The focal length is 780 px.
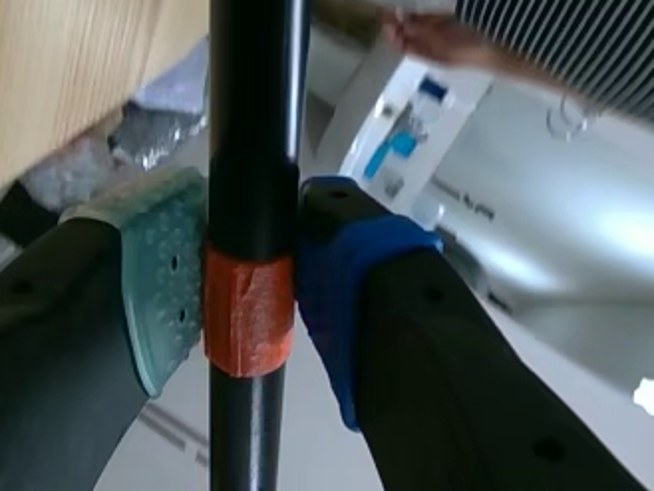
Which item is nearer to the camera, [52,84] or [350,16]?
[52,84]

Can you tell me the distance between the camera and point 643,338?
2251 mm

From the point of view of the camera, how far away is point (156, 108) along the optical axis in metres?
1.90

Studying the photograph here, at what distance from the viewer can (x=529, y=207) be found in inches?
90.27

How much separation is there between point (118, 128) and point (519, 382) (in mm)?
1930

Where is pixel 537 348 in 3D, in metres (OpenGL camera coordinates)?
(0.601, -0.293, -2.257)

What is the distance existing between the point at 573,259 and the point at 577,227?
0.310 feet

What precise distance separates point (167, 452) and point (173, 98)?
3.355 feet

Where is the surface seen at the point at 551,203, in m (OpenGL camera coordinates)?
(0.661, 0.124, -2.292)

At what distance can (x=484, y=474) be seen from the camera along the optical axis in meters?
0.06

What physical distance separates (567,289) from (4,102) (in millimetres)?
2124

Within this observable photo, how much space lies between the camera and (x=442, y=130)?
2.25 meters

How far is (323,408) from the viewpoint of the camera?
2264 millimetres

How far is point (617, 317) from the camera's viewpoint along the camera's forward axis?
2260mm

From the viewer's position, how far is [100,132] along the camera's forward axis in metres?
1.81

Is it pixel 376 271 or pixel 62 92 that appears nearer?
pixel 376 271

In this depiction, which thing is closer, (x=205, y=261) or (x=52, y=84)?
(x=205, y=261)

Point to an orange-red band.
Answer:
(249,311)
